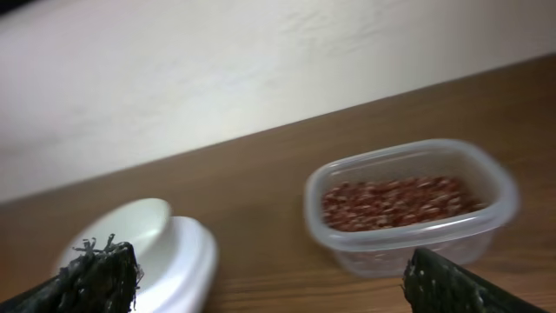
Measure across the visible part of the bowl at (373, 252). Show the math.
Actual size ≈ 16.1 cm
Edges: (307, 226), (516, 189)
Size in the image = √((516 − 307)² + (226 − 189)²) = 212 px
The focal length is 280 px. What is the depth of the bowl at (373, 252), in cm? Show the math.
Distance from the camera = focal length × actual size ÷ size in the image = 280 × 16.1 ÷ 212 = 21.3 cm
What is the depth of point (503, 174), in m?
0.220
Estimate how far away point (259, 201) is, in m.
0.423
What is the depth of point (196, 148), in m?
0.683
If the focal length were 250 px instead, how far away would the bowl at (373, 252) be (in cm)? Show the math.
Distance from the camera = focal length × actual size ÷ size in the image = 250 × 16.1 ÷ 212 = 19.0 cm
